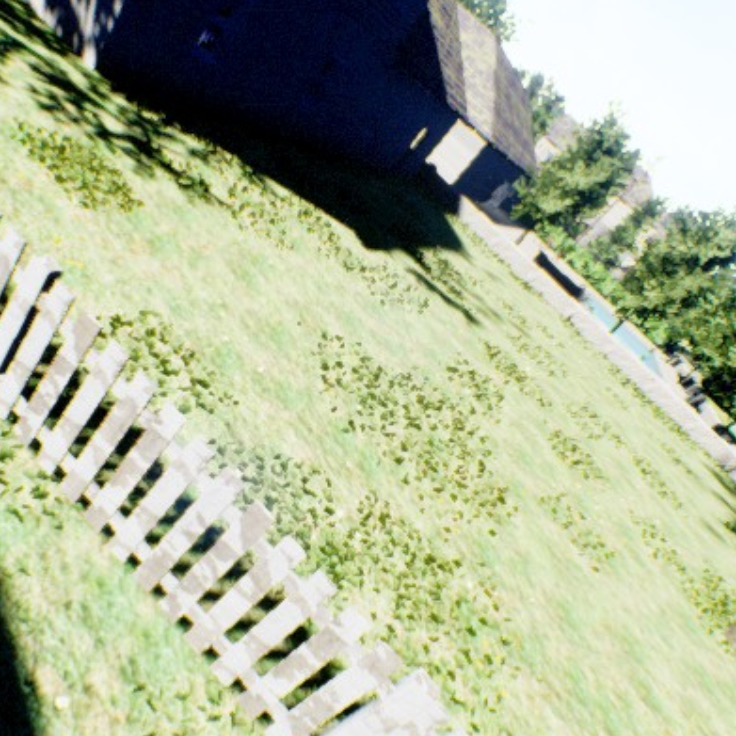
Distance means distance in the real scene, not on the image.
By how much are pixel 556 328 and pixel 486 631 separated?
68.4 ft

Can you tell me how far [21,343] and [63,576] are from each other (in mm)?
1658

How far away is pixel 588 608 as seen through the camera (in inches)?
341

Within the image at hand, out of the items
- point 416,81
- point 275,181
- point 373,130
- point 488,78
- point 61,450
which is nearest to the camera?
point 61,450

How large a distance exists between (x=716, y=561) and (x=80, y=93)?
1730 cm

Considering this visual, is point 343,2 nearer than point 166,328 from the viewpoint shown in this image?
No

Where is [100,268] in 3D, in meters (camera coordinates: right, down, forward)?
(-3.01, -1.11, 6.61)

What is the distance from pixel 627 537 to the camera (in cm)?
1220

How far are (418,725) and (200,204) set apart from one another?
8.60m

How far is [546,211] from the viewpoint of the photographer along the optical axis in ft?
99.1

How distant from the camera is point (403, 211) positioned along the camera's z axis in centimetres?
2193

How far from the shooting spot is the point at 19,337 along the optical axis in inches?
160

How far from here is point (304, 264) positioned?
11112mm

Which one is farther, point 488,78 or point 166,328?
point 488,78

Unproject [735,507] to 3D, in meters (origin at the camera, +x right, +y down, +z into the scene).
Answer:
(13.52, 5.22, 23.17)

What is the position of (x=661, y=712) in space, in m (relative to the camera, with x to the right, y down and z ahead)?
(3.79, 4.49, 7.92)

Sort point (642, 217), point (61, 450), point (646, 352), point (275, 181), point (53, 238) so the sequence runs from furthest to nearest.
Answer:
1. point (642, 217)
2. point (646, 352)
3. point (275, 181)
4. point (53, 238)
5. point (61, 450)

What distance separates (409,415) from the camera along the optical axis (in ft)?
30.8

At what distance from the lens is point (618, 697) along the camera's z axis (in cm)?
746

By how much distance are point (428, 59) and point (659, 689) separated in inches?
837

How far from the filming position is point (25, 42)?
389 inches

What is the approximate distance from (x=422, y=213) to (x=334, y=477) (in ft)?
63.3

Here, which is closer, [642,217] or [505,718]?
[505,718]
